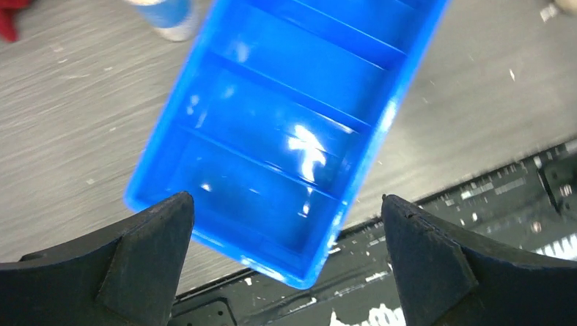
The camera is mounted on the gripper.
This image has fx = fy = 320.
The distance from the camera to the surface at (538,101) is 382 millimetres.
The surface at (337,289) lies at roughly 383 millimetres from the camera.
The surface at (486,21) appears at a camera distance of 381 millimetres.
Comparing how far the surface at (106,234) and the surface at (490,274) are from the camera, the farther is the surface at (106,234).
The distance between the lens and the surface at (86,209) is 384 millimetres.
